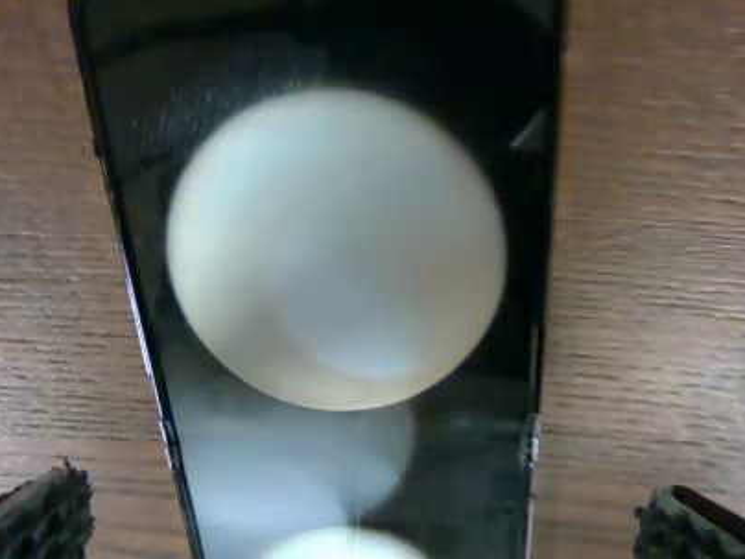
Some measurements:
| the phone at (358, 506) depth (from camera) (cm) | 12.4 |
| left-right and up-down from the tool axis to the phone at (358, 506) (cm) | 0.3 to the left / 2.0 down |
